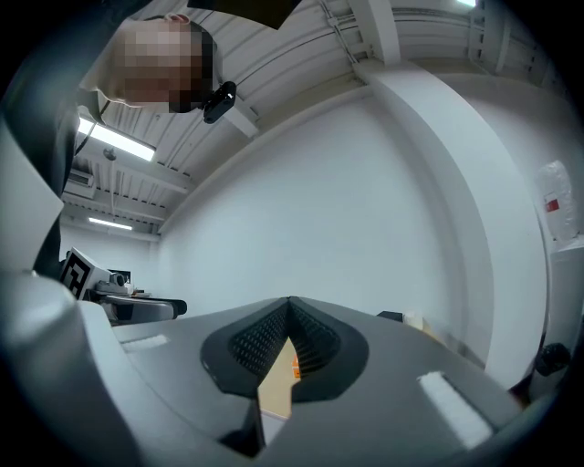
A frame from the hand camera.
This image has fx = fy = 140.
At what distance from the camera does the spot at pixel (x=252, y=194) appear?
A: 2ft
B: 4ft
B
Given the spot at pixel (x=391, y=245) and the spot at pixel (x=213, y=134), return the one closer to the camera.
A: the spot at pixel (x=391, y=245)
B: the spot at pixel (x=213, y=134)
A
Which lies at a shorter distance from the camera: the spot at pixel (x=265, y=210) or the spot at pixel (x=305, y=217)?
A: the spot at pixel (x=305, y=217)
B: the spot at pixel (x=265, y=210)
A
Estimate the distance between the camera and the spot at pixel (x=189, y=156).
5ft
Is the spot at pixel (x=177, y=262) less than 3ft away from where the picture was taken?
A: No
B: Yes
A
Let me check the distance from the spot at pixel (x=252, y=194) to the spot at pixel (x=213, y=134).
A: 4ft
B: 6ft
A
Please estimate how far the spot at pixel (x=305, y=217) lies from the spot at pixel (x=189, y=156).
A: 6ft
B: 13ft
A
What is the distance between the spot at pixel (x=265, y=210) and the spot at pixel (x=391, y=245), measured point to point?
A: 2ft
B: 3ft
B
